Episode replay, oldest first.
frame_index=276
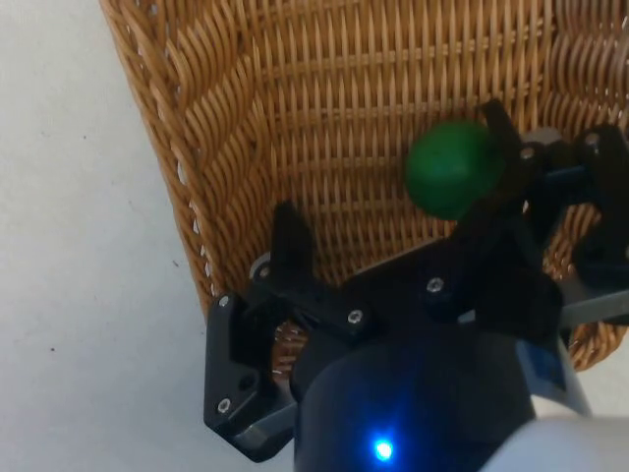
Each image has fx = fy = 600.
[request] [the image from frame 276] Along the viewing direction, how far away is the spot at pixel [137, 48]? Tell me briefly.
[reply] Depth: 20.9 cm.
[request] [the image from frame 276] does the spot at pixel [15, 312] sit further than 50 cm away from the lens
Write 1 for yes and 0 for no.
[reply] 0
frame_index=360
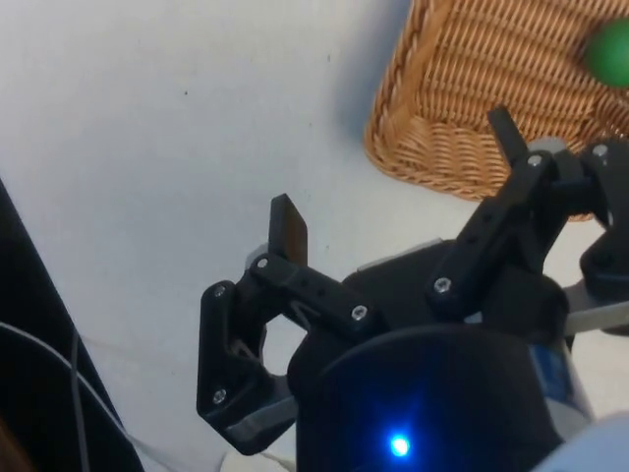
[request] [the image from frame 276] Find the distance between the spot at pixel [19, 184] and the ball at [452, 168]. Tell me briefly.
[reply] Around 21.9 cm.
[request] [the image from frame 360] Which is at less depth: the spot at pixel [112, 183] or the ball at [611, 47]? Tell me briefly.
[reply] The ball at [611, 47] is closest.
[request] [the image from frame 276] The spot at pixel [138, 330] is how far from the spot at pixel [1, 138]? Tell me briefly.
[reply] Roughly 14.0 cm.
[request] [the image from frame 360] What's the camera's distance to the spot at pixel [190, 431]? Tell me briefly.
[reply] Somewhere near 78.2 cm.
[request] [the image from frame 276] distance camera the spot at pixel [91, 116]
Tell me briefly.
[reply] Depth: 28.7 cm.
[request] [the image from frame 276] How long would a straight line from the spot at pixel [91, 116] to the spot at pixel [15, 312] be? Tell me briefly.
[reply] Straight line: 15.2 cm.
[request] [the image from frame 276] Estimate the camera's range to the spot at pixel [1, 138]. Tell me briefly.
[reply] Approximately 29.6 cm.
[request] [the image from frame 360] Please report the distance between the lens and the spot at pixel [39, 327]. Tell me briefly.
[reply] Maybe 71.9 cm.
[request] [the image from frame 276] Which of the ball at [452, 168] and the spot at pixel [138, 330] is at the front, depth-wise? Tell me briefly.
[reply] Closer: the ball at [452, 168]
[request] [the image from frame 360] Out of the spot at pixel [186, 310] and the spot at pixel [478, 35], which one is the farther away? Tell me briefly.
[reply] The spot at pixel [186, 310] is the farther one.
